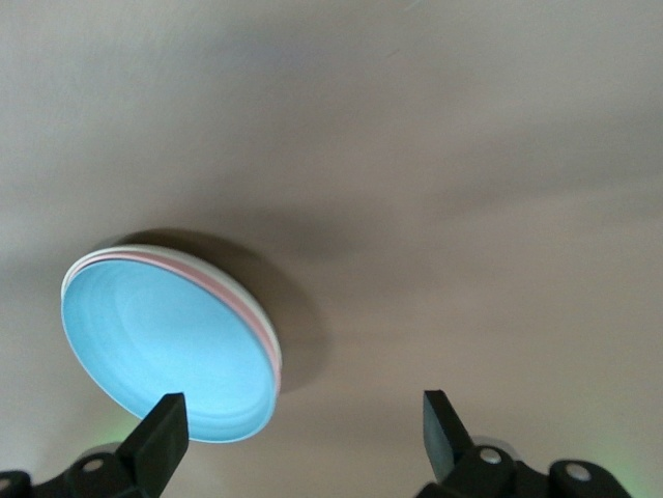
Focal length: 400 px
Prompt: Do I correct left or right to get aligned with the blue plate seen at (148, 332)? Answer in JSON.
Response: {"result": "left"}

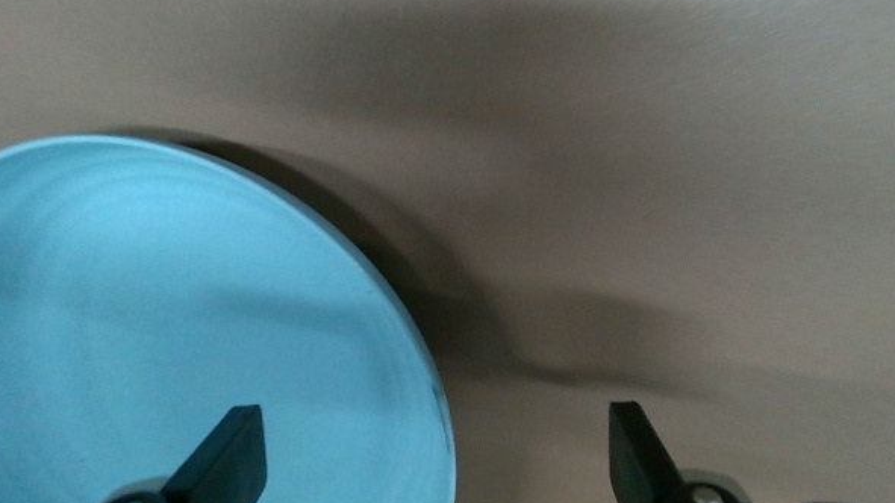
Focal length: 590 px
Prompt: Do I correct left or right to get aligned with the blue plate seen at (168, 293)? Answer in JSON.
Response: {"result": "left"}

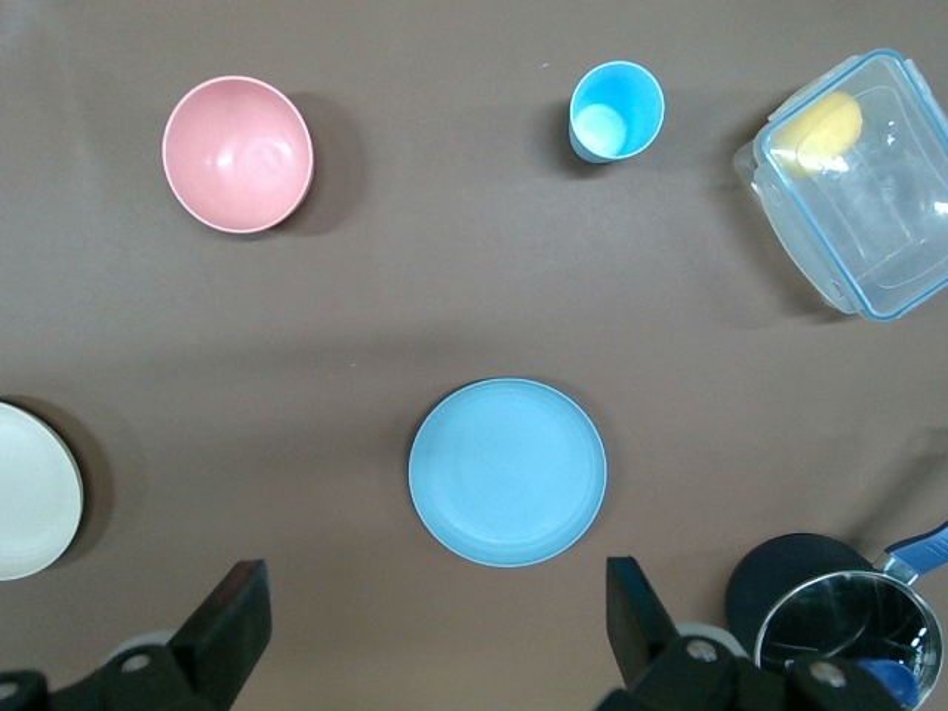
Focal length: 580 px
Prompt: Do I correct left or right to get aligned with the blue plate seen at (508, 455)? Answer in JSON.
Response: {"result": "right"}

